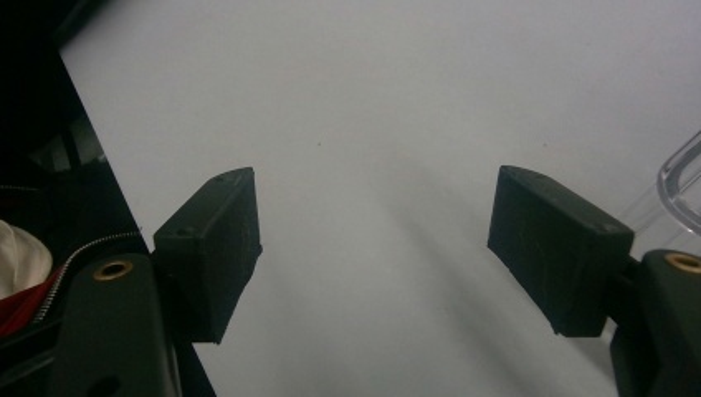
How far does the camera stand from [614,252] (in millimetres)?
70

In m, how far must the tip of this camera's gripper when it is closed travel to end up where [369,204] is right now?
0.064

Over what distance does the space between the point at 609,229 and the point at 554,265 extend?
1.4cm

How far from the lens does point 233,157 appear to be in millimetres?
214

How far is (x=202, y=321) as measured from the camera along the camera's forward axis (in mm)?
73

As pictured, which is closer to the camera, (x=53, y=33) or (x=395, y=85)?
(x=395, y=85)

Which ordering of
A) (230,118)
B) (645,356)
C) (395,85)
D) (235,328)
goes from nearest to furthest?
(645,356) → (235,328) → (395,85) → (230,118)

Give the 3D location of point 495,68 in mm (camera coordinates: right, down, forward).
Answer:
(75, -67, 186)

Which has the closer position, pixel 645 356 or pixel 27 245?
pixel 645 356

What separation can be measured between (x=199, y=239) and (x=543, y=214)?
76 millimetres

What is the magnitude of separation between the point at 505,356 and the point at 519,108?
0.368 ft

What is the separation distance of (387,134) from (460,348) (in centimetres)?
10.7

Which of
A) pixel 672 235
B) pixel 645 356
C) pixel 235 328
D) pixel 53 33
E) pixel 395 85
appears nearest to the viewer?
pixel 645 356

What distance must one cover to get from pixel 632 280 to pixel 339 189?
13.1 centimetres

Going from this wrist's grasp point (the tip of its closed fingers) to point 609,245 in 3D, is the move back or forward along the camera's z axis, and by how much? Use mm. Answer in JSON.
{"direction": "back", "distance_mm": 43}

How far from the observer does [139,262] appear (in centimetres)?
7.0

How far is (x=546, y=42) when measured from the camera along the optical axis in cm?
18.3

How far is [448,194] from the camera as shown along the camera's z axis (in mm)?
166

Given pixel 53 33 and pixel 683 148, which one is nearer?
pixel 683 148

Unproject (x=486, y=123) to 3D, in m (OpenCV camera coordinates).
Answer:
(0.067, -0.036, 0.174)

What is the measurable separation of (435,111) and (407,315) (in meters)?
0.102

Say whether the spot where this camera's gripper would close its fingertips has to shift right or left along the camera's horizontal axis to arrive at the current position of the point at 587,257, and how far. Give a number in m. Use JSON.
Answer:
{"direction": "right", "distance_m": 0.038}

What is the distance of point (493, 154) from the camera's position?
0.548 ft

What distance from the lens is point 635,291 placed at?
0.066 metres

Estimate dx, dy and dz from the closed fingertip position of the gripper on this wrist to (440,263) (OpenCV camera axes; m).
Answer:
(0.030, 0.022, 0.042)

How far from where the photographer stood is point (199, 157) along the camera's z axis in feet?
0.730

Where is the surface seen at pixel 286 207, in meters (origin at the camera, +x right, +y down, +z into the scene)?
(-0.033, 0.005, 0.189)
